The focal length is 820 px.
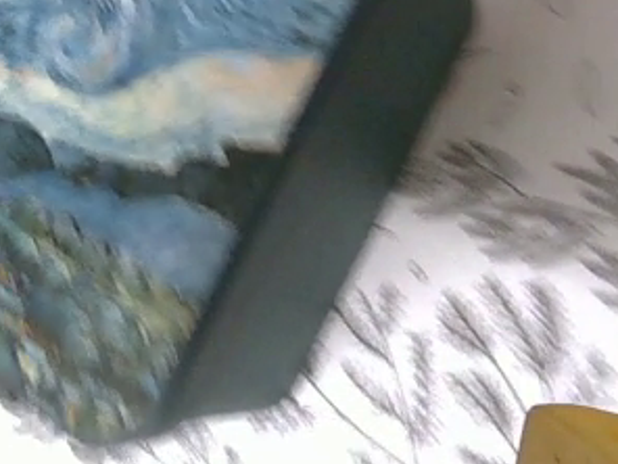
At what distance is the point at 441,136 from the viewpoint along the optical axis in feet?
0.69

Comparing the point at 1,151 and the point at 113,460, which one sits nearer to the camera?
the point at 1,151

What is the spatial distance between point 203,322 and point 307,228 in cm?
3.2

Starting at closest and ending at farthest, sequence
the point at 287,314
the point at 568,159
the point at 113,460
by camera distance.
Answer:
1. the point at 287,314
2. the point at 568,159
3. the point at 113,460

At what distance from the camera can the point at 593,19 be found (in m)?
0.20

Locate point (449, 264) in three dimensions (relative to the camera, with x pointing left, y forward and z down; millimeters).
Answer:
(-33, 205, 7)

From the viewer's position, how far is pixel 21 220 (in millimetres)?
157

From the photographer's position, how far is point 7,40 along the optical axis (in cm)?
16.5

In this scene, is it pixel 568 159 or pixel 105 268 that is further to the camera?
pixel 568 159

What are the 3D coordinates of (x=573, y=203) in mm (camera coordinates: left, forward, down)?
(-60, 198, -7)

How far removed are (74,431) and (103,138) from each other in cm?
5.4

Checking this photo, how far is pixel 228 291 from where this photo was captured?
0.14 m

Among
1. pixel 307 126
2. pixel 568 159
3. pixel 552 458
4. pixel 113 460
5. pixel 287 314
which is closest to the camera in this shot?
pixel 552 458

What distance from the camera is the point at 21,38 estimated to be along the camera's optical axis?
0.16 metres

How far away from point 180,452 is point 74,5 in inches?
4.79

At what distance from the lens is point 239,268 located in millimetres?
143

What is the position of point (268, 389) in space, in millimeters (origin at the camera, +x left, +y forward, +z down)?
(10, 192, 36)

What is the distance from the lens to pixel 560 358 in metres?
0.20

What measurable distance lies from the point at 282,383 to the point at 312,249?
0.04 m

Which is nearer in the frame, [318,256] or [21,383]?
[21,383]

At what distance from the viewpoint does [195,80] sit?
5.85 inches

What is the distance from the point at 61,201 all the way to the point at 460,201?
99 mm

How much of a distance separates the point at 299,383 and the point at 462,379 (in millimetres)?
40
